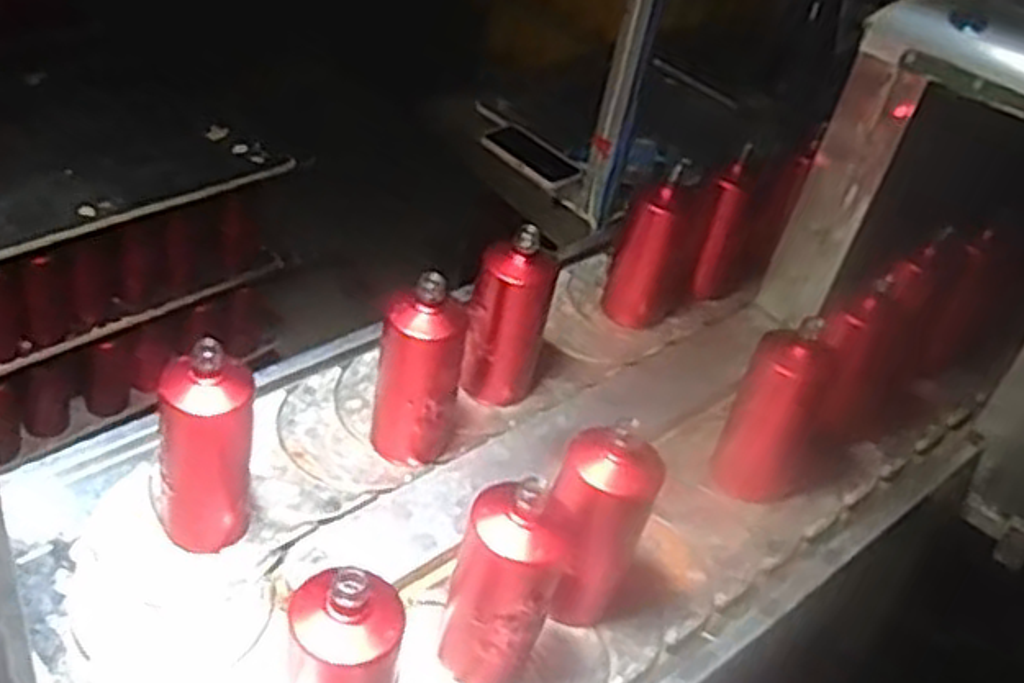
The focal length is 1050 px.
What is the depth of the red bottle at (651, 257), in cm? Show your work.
Endpoints: (677, 163), (636, 332)
Real size ≈ 21.7 cm
Size in pixels = sqrt((677 - 636)^2 + (332 - 163)^2) = 174 px
Distance from the camera = focal length * real size / size in pixels = 1050 * 21.7 / 174 = 130.9 cm
